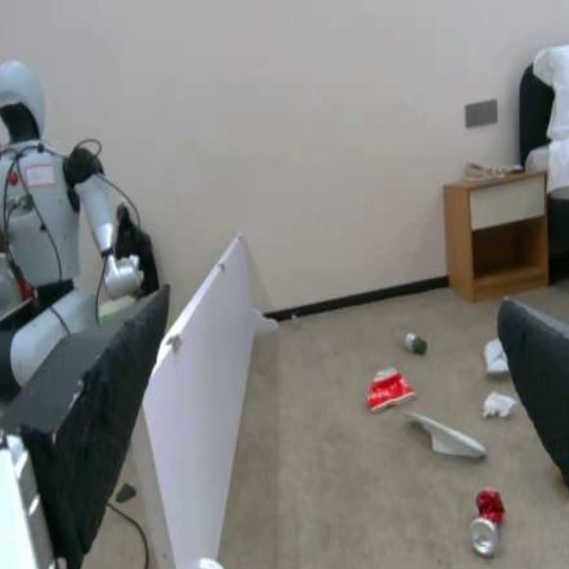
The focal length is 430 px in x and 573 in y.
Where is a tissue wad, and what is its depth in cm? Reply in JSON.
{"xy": [499, 405], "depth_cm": 124.7}
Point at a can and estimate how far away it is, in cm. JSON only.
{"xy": [486, 524], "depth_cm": 84.4}
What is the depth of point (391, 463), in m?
1.15
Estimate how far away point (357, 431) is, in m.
1.32
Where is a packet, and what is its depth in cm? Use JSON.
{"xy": [391, 388], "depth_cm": 142.6}
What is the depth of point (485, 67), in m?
2.22
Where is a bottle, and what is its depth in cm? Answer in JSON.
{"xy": [415, 344], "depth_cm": 170.7}
